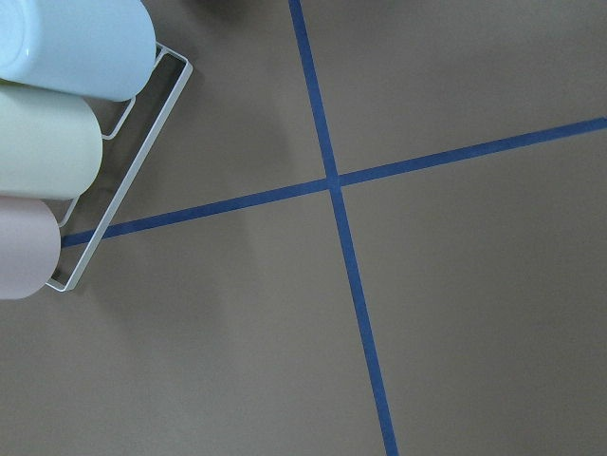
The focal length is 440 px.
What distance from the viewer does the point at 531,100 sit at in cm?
37.5

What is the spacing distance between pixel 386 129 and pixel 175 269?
0.221 m

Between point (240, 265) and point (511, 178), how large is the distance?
0.245 meters

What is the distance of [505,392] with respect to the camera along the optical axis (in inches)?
14.74

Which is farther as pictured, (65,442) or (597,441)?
(65,442)

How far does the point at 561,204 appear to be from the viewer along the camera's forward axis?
373mm

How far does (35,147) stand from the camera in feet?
0.868

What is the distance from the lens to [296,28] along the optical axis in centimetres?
38.6

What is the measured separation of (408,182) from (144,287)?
0.817 ft

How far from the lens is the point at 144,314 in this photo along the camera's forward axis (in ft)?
1.286

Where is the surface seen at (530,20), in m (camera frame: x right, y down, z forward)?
(0.193, -0.179, 0.375)

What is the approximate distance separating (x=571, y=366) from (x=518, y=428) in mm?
69

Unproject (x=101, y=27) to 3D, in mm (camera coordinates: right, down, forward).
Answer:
(-122, -123, 266)

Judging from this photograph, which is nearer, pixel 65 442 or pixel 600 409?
pixel 600 409

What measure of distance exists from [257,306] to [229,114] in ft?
0.559

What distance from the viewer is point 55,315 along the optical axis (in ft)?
1.299

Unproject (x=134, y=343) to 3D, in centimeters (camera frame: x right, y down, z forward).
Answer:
(-15.1, 10.0, 39.2)

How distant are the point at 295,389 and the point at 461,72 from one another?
30.8 centimetres

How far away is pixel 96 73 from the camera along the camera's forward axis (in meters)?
0.274

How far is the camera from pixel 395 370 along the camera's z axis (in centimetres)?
38.0
